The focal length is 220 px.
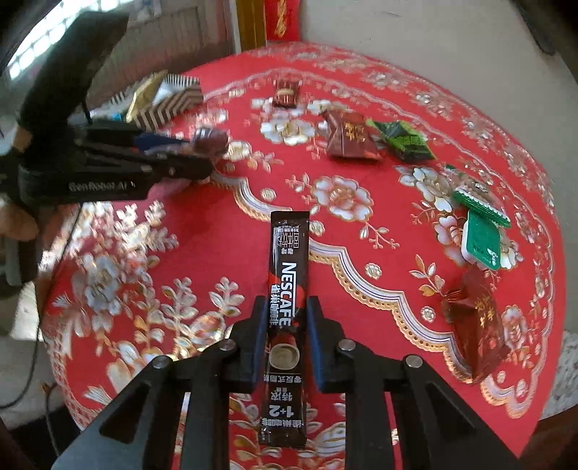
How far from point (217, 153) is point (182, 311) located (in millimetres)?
123

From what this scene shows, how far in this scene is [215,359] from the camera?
2.63 inches

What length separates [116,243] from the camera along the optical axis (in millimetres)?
154

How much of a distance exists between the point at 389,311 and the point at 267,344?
0.079 meters

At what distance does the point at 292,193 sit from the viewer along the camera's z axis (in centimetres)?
17.2

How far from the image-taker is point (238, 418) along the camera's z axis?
0.097 m

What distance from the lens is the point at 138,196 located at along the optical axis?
0.332 ft

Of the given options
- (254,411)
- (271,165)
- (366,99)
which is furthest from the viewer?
(366,99)

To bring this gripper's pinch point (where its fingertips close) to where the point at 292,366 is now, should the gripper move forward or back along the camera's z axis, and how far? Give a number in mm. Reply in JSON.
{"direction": "back", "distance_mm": 32}

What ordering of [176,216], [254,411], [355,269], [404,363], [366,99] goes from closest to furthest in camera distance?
[404,363], [254,411], [355,269], [176,216], [366,99]

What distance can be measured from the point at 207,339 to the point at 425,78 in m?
0.677

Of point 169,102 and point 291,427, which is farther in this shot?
point 169,102

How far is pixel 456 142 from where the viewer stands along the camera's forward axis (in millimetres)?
221

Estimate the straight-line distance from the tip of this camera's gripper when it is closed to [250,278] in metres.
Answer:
0.030

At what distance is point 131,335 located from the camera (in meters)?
0.119

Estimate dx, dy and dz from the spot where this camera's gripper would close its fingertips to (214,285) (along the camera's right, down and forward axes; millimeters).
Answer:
(-48, -10, 9)

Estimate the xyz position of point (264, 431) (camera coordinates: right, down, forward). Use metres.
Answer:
(-0.010, 0.089, 0.077)

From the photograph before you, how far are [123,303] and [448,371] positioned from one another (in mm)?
237

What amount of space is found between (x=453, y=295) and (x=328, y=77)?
0.378 m

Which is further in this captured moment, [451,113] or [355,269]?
[451,113]

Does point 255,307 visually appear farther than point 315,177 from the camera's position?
No

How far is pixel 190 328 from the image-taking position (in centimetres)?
12.4

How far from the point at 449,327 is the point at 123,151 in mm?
242

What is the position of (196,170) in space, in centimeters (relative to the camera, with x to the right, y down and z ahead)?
(-6.9, -5.6, 15.4)

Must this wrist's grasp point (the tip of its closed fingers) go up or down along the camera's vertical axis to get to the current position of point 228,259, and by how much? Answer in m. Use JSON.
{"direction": "up", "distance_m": 0.026}

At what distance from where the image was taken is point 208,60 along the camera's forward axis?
540 mm

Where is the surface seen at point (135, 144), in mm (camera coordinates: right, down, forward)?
(-124, -81, 138)
